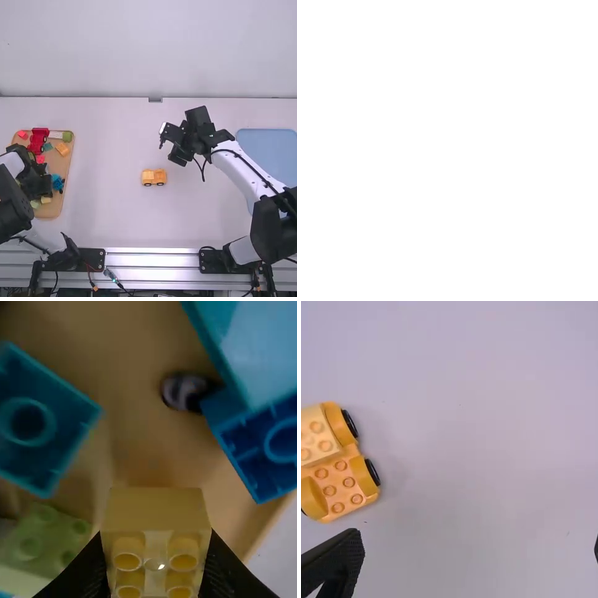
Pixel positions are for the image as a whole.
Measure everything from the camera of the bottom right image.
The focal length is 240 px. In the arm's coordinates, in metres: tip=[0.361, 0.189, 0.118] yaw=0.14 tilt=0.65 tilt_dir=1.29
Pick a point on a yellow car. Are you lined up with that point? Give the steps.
Yellow car: at (329, 462)
Spot straight below the gripper: (433, 507)
Error right in the picture ≈ -0.090 m
Error up in the picture ≈ 0.041 m
Picture right, in the arm's axes = (cos(yaw), sin(yaw)) = (cos(0.14), sin(0.14)) = (0.990, 0.140)
Picture up, in the arm's axes = (-sin(yaw), cos(yaw)) = (-0.140, 0.990)
Move = error right × picture right + error up × picture up = -0.090 × (0.990, 0.140) + 0.041 × (-0.140, 0.990) = (-0.095, 0.028) m
Goal = tip + move = (0.361, 0.189) + (-0.095, 0.028) = (0.266, 0.217) m
Length of the move = √((-0.095)² + 0.028²) = 0.099 m
Lined up (within 0.02 m)? 0.099 ≥ 0.02, so no
